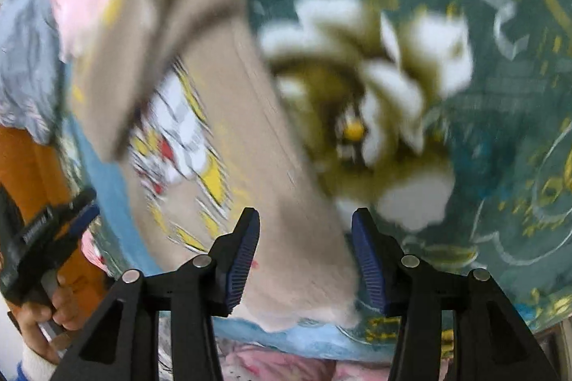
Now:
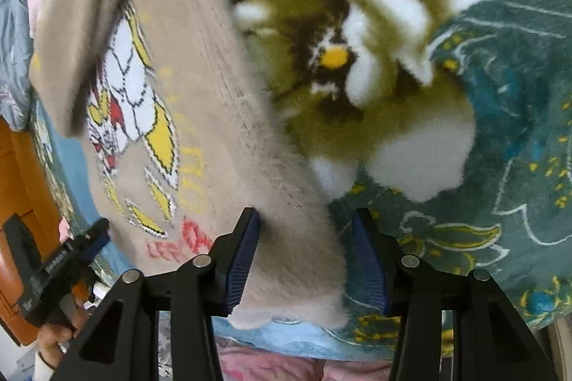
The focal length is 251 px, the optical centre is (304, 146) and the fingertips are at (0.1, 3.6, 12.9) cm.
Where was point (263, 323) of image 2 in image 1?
[289, 326]
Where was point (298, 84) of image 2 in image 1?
[328, 150]
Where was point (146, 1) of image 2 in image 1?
[198, 65]
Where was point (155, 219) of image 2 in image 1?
[201, 240]
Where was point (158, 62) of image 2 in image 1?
[213, 119]
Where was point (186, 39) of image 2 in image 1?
[237, 103]
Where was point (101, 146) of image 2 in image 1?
[147, 175]
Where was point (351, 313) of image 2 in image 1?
[363, 316]
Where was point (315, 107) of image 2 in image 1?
[339, 165]
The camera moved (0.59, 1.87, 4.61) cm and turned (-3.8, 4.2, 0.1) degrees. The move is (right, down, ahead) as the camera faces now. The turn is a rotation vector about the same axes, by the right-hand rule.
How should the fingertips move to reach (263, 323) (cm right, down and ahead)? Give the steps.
Match in image 1: (289, 326)
Lens distortion: too large to triangulate
Depth by eye ≈ 18.3 cm
Right of the camera ≈ -3.7 cm
Down from the camera ≈ 16.0 cm
From the fingertips = (right, down, depth) - fingertips = (-3.7, 16.0, 18.3) - (0.1, 3.6, 12.9) = (-3.8, 12.4, 5.4) cm
Is that point where the fingertips would close? no
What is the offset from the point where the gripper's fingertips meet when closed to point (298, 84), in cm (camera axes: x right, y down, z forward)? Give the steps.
Match in image 1: (328, 150)
Lens distortion: small
Without the rotation = (328, 150) rotated by (3.8, -4.2, -0.1) degrees = (310, 133)
Disparity in y = 133 - 84 = 49 px
Pixels from centre = 133 - 146 = -13 px
Depth = (focal length · move down - pixels from centre · move ahead) / disparity = (251 · 1.87 - (-13) · 4.61) / 49 = (469.37 - (-59.93)) / 49 = 529.3 / 49 = 10.8 cm
Right of the camera = (x - centre x) · depth / focal length = (298 - 304) · 10.8 / 251 = -0.3 cm
Down from the camera = (y - centre y) · depth / focal length = (84 - 146) · 10.8 / 251 = -2.7 cm
From the fingertips = (right, down, depth) - fingertips = (-0.3, -2.7, 10.8) - (0.1, 3.6, 12.9) = (-0.4, -6.3, -2.1) cm
Is that point where the fingertips would close? no
